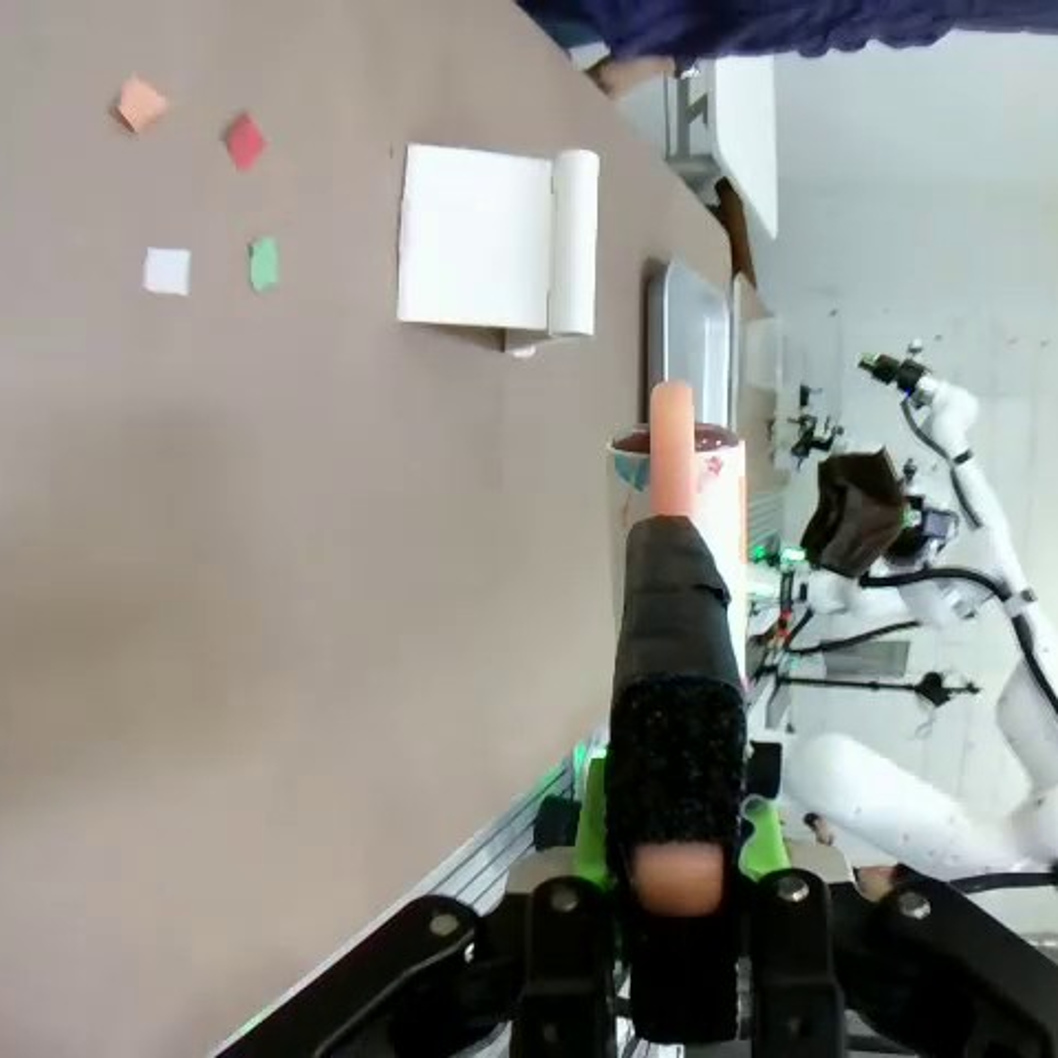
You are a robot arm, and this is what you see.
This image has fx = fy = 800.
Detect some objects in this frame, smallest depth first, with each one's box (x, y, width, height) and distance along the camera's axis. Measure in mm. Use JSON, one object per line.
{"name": "orange paper square", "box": [117, 77, 53, 55], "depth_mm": 233}
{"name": "white paper square", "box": [143, 247, 49, 48], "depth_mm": 264}
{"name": "red paper square", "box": [225, 115, 42, 55], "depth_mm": 290}
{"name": "green paper square", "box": [249, 236, 31, 55], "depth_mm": 314}
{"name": "silver metal tray", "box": [646, 260, 88, 168], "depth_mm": 965}

